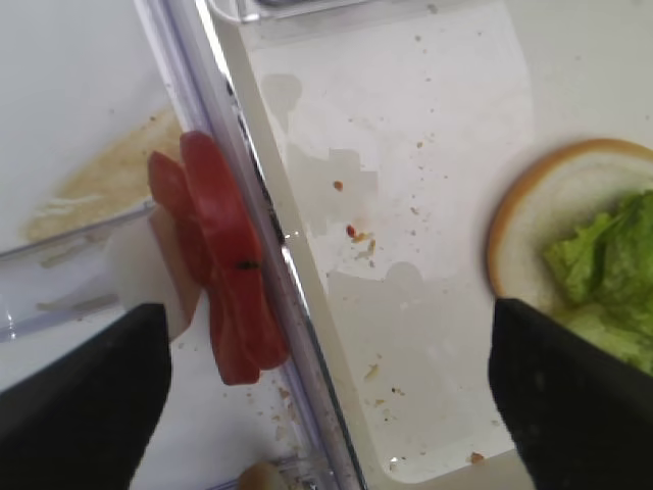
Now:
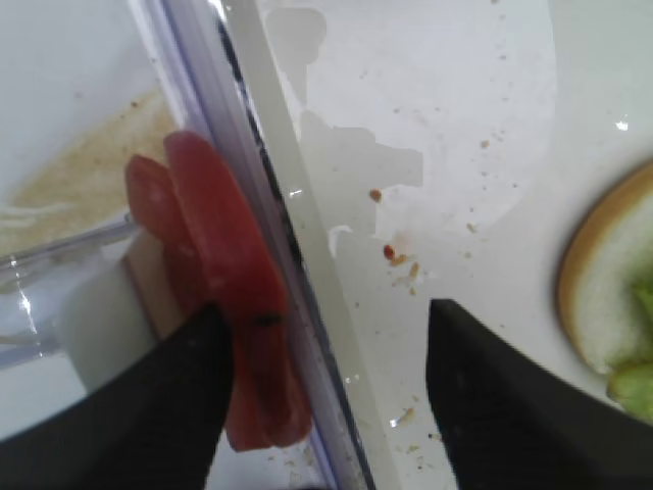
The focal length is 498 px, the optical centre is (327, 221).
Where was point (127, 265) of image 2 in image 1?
[152, 224]
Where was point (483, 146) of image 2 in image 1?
[418, 146]
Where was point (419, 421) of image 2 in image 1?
[383, 376]
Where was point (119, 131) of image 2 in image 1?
[141, 138]
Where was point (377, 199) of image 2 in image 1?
[339, 188]
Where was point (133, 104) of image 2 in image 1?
[151, 118]
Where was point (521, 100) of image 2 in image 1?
[445, 111]
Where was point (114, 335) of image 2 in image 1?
[145, 271]
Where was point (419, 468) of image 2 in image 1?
[386, 419]
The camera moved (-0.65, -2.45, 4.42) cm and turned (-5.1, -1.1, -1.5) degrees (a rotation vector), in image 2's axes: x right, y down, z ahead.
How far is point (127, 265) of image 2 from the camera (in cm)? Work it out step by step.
Same point in image 1: (152, 224)
Lens distortion: small
Corrected for the turn = (152, 224) rotated by (5.1, 1.1, 1.5) degrees = (163, 175)
Disparity in y = 175 - 265 = -90 px
Pixels from centre = 175 - 221 = -46 px
Depth = (focal length * move down - pixels from centre * move ahead) / disparity = (498 * (-2.45) - (-46) * 4.42) / (-90) = (-1220.1 - (-203.32)) / (-90) = -1016.78 / (-90) = 11.3 cm
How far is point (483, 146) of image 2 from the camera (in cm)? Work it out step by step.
Same point in image 1: (418, 146)
Lens distortion: small
Corrected for the turn = (418, 146) rotated by (5.1, 1.1, 1.5) degrees = (432, 102)
Disparity in x = 432 - 483 = -51 px
Pixels from centre = 432 - 327 = 105 px
Depth = (focal length * move right - pixels from centre * move ahead) / disparity = (498 * (-0.65) - 105 * 4.42) / (-51) = (-323.7 - 464.1) / (-51) = -787.8 / (-51) = 15.4 cm
